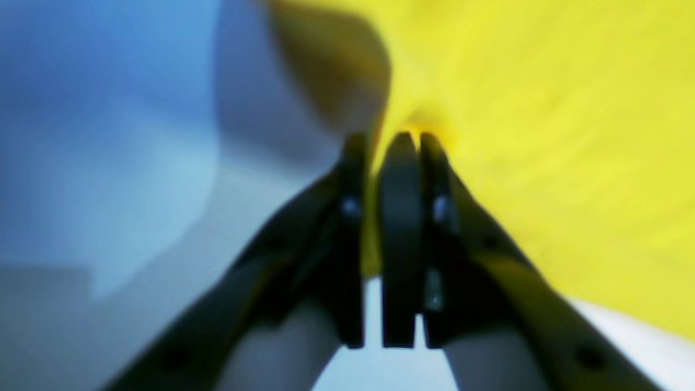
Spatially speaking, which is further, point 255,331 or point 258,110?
point 258,110

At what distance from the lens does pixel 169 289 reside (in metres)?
0.189

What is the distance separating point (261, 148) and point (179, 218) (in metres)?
0.039

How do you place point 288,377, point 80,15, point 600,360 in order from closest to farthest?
point 600,360 < point 288,377 < point 80,15

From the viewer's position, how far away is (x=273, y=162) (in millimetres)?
189

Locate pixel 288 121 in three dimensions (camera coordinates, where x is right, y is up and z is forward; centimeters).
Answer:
(-2.1, 2.7, 18.9)

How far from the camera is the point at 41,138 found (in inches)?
7.31

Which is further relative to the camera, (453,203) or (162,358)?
(453,203)

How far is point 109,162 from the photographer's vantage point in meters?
0.187

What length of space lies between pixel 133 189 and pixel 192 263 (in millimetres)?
34

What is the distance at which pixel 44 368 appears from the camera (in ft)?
0.618

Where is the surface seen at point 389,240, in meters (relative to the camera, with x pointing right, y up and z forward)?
(0.008, -0.009, 0.095)

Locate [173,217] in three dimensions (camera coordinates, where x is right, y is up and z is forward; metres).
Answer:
(-0.063, -0.008, 0.189)

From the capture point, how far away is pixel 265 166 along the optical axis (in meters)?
0.189

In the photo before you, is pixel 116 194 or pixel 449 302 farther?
pixel 116 194

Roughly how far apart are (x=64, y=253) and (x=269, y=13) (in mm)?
114

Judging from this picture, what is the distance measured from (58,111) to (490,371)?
0.574 ft

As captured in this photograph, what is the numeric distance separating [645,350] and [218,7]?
21.7cm

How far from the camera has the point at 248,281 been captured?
0.258 feet

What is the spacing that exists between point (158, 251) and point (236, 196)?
3.4 centimetres

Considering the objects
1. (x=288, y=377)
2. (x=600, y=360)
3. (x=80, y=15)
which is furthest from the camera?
(x=80, y=15)

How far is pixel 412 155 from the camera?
0.108 m

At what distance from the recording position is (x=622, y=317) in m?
0.196
